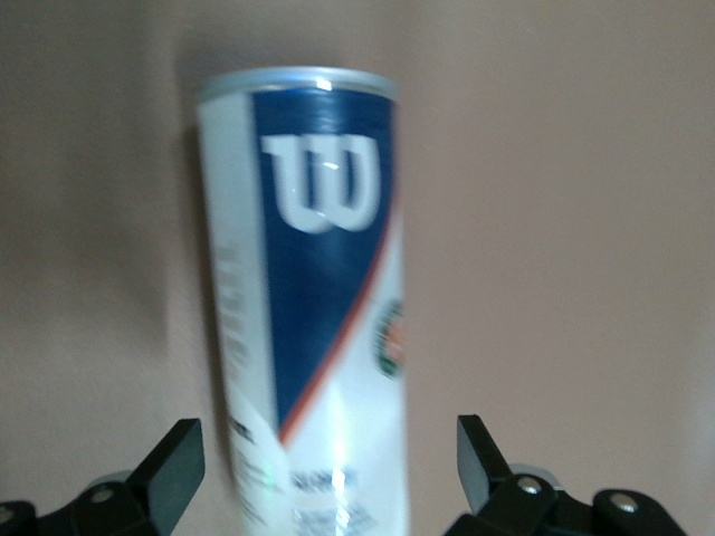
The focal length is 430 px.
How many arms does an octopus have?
An octopus has eight arms.
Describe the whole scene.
A white and dark blue cylindrical can with a large white W and a red diagonal stripe is seen against a plain beige background. Two black gripper fingers with silver screws reach in from the lower corners. The picture is slightly blurry.
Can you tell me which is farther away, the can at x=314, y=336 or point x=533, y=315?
Point x=533, y=315
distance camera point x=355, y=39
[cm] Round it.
21 cm
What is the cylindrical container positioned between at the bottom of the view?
It is between the two black gripper fingers.
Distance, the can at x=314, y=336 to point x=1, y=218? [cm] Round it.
13 cm
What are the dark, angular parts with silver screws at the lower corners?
Gripper fingers
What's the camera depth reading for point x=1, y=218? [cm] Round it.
17 cm
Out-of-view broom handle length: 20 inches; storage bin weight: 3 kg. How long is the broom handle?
The broom handle is 20 inches long.
